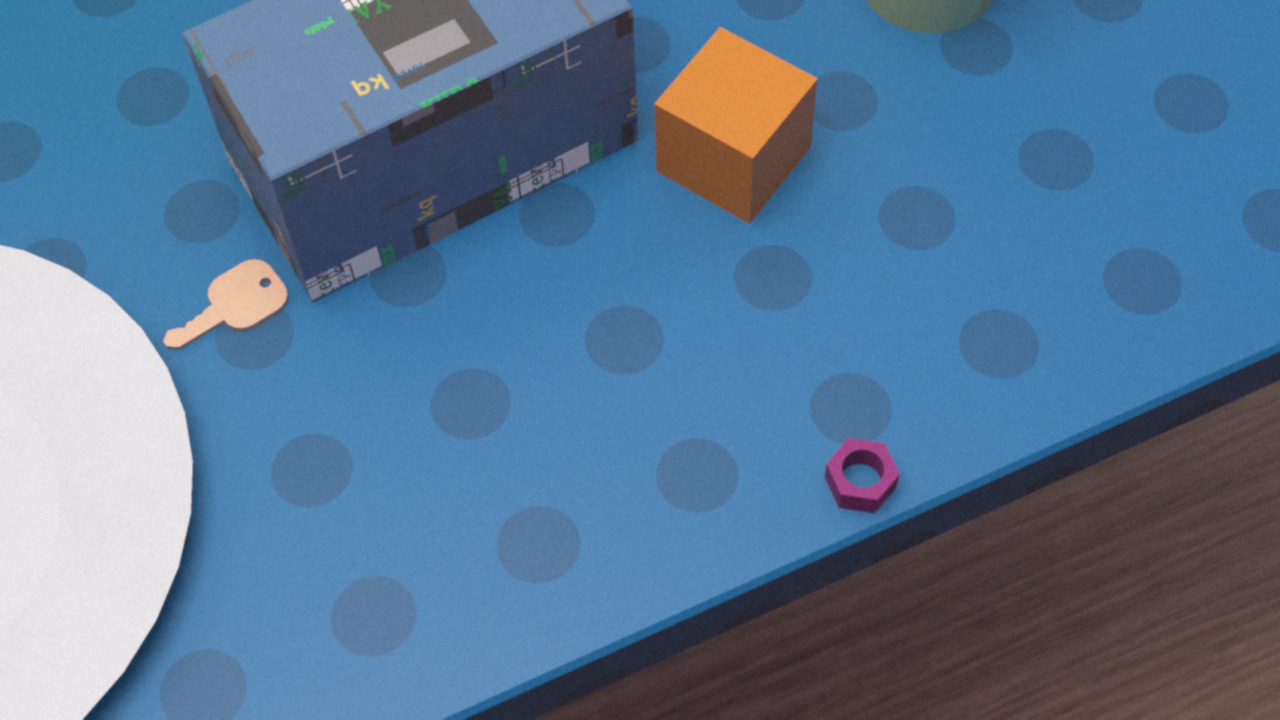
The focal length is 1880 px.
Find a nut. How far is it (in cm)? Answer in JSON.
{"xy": [867, 457], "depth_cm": 57.6}
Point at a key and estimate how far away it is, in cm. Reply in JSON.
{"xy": [235, 303], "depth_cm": 61.1}
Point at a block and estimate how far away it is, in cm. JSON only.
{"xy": [734, 124], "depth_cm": 59.9}
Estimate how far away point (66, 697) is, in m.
0.536
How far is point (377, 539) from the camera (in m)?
0.573
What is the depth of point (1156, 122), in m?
0.641
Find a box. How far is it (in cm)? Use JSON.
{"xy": [408, 115], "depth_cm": 56.3}
